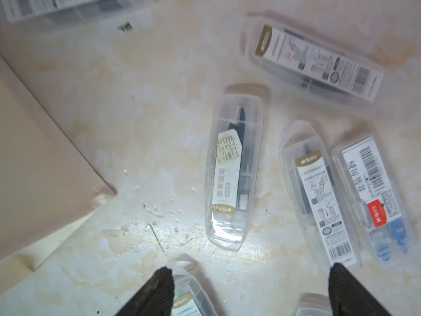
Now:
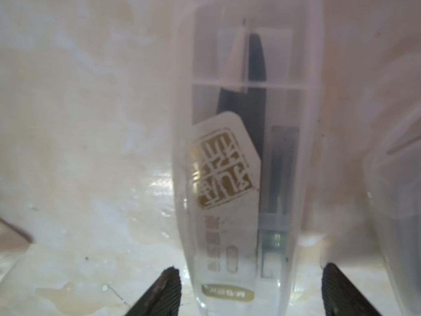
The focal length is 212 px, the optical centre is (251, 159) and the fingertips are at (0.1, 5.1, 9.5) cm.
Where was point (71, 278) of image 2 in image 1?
[129, 220]
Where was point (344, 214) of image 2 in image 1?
[274, 181]
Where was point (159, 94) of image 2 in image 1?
[204, 123]
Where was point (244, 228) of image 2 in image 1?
[234, 174]
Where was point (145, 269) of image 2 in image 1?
[176, 212]
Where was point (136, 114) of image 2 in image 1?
[192, 131]
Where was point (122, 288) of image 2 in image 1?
[159, 227]
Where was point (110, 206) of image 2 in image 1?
[168, 173]
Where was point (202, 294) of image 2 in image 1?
[212, 210]
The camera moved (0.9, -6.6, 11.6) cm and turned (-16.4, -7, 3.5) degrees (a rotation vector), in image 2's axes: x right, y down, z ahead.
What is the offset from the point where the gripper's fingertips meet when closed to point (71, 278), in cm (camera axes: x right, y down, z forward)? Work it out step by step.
Same point in image 1: (129, 220)
Lens distortion: small
Without the rotation = (129, 220) rotated by (16.4, 7, -3.5) degrees = (167, 162)
Disparity in y = 162 - 278 = -116 px
Pixels from centre = 162 - 159 = 3 px
Depth = (focal length · move down - pixels from centre · move ahead) / disparity = (212 · (-6.6) - 3 · 11.6) / (-116) = (-1399.2 - 34.8) / (-116) = -1434 / (-116) = 12.4 cm
Right of the camera ≈ -10.6 cm
Down from the camera ≈ 6.6 cm
From the fingertips = (right, down, depth) - fingertips = (-10.6, 6.6, 12.4) - (0.1, 5.1, 9.5) = (-10.7, 1.5, 2.9) cm
Would closing now pinch that exact spot? no
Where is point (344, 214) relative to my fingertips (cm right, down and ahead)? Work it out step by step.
Same point in image 1: (274, 181)
Lens distortion: small
Without the rotation = (274, 181) rotated by (16.4, 7, -3.5) degrees = (301, 117)
Disparity in y = 117 - 214 = -97 px
Pixels from centre = 117 - 159 = -42 px
Depth = (focal length · move down - pixels from centre · move ahead) / disparity = (212 · (-6.6) - (-42) · 11.6) / (-97) = (-1399.2 - (-487.2)) / (-97) = -912 / (-97) = 9.4 cm
Right of the camera ≈ 4.2 cm
Down from the camera ≈ 2.3 cm
From the fingertips = (right, down, depth) - fingertips = (4.2, 2.3, 9.4) - (0.1, 5.1, 9.5) = (4.1, -2.8, -0.1) cm
Would closing now pinch that exact spot? no
